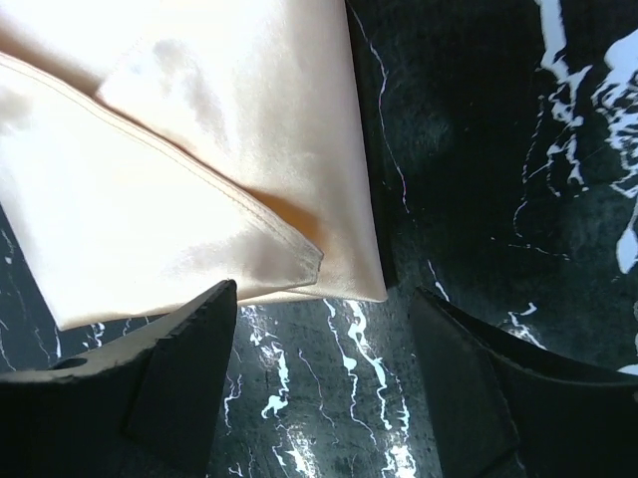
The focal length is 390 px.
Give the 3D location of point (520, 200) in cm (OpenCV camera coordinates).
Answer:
(7.5, -1.6, 14.7)

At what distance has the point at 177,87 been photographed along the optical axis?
177mm

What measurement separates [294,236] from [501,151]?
0.282 ft

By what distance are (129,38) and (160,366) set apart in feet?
0.574

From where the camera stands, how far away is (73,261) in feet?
0.761

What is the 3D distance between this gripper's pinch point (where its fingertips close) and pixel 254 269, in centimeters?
3.9

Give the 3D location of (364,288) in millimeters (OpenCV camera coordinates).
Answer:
(17, 19, 165)

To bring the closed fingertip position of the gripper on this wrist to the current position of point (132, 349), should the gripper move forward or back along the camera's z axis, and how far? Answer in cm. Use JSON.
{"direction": "back", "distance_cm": 6.4}

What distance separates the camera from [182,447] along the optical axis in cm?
9.6

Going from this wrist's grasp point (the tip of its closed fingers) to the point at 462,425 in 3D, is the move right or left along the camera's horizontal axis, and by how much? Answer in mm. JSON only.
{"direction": "right", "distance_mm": 35}

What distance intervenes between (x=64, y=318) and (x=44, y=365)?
0.262 feet

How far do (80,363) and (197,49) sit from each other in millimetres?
142

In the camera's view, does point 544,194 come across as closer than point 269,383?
Yes

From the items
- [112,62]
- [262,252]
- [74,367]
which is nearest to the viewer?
[74,367]

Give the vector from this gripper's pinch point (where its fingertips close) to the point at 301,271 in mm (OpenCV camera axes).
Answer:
(-7, -8, 16)

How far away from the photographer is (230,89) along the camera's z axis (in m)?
0.162

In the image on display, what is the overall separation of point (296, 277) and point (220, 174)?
56 millimetres

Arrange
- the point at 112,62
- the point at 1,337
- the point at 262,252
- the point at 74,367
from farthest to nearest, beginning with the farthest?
the point at 1,337
the point at 112,62
the point at 262,252
the point at 74,367

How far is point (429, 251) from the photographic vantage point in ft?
0.541

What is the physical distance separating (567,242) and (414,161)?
2.56 inches

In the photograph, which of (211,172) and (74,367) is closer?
(74,367)

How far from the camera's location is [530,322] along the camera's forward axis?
15.8cm

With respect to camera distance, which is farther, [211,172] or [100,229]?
[100,229]

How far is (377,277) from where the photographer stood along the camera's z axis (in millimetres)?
166

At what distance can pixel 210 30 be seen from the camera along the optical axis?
16.3cm

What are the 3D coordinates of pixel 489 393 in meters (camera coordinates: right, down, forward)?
(0.033, 0.030, 0.077)

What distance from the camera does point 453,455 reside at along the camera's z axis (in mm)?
100
